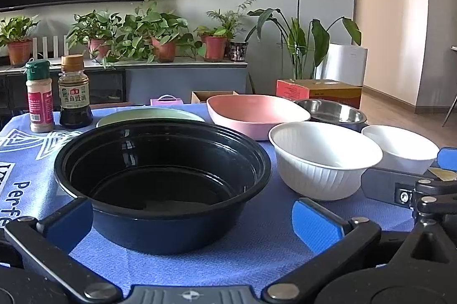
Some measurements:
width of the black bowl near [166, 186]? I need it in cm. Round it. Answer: It's about 12 cm across.
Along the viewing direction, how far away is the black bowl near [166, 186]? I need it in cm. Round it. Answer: 26 cm from the camera.
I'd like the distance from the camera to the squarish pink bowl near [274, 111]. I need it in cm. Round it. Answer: 44 cm or so.
